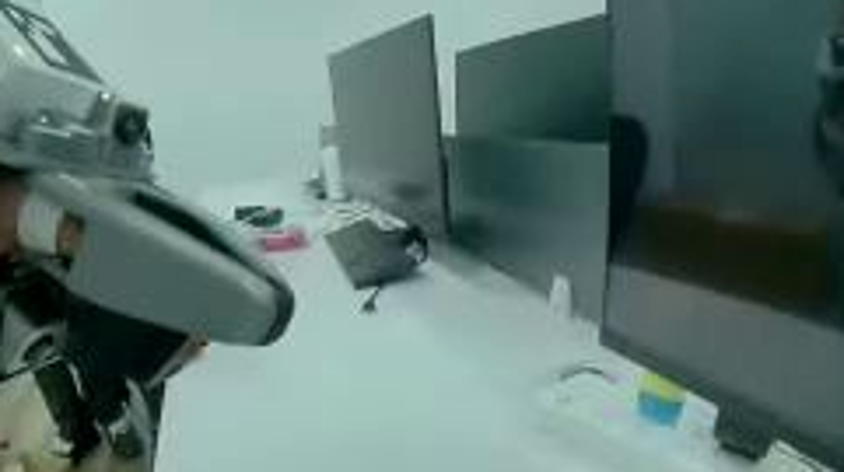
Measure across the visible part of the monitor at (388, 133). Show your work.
True size: about 35.8 cm
Edge pixels: (380, 36), (396, 214)
Size in the image = sqrt((396 - 380)^2 + (214 - 36)^2) = 179 px
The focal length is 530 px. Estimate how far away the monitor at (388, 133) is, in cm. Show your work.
Distance = focal length * true size / size in the image = 530 * 35.8 / 179 = 106.0 cm
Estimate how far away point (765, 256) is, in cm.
29.0
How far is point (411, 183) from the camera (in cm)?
97.7
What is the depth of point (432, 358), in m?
0.680
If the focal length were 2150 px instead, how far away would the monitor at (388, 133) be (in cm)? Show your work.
Distance = focal length * true size / size in the image = 2150 * 35.8 / 179 = 430.0 cm
